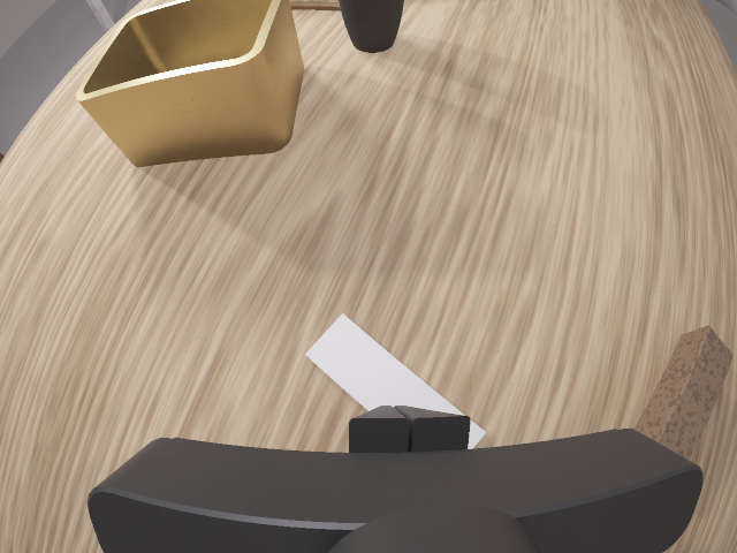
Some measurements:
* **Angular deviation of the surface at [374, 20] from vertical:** 6 deg
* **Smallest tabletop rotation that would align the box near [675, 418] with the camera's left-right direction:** 47 deg
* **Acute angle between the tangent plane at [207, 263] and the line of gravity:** 90 deg
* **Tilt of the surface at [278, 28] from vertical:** 0 deg
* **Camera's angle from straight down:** 19 deg
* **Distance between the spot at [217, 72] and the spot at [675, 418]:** 27.8 centimetres
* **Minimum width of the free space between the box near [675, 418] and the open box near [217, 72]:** 25.8 centimetres
